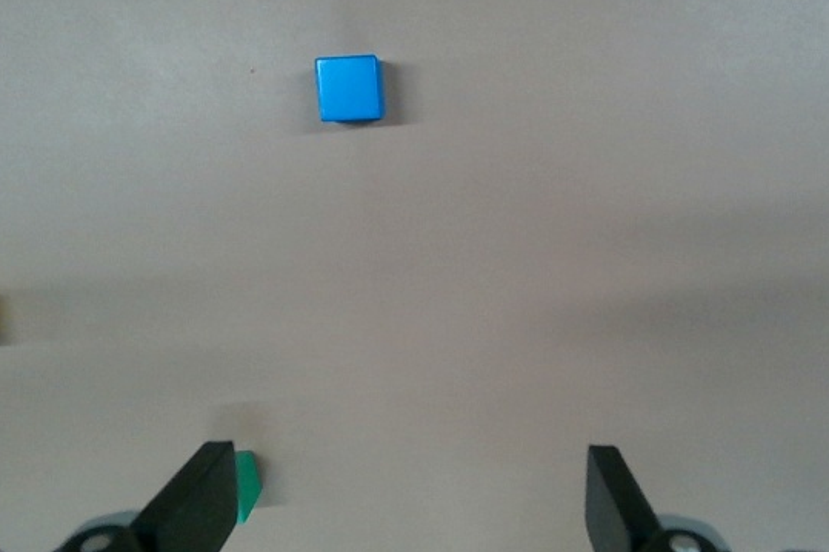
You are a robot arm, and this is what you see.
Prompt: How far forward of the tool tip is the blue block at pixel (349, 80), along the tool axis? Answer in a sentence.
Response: Looking down the gripper's axis, the fingertips are behind the blue block at pixel (349, 80) by 32.8 centimetres.

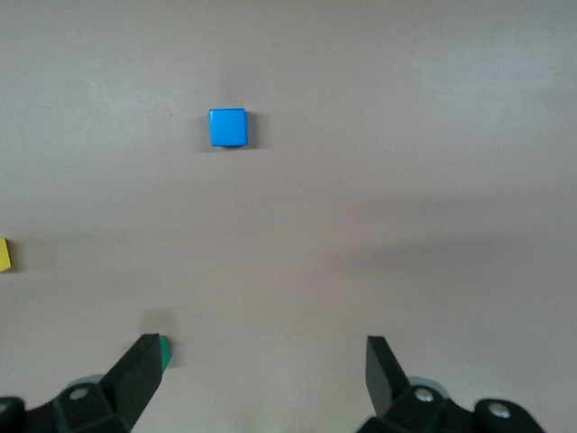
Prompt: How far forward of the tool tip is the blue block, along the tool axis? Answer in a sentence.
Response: Looking down the gripper's axis, the fingertips are behind the blue block by 33.6 centimetres.

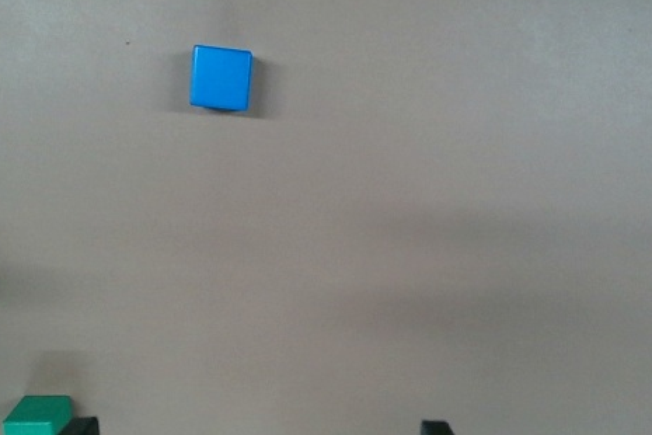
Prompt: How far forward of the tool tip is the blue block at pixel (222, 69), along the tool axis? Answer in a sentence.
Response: Looking down the gripper's axis, the fingertips are behind the blue block at pixel (222, 69) by 31.4 centimetres.

